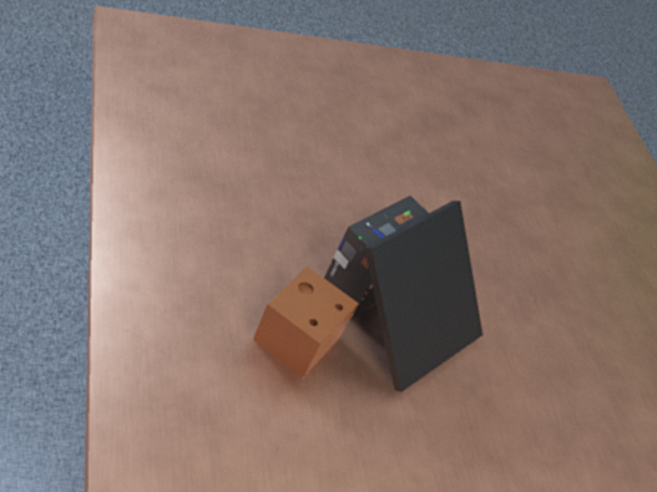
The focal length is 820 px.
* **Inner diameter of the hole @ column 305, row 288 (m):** 0.017
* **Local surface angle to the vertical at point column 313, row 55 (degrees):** 90
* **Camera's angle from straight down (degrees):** 45
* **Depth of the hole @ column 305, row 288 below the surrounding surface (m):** 0.006
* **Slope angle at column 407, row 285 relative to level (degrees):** 48
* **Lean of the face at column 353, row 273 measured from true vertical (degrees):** 0
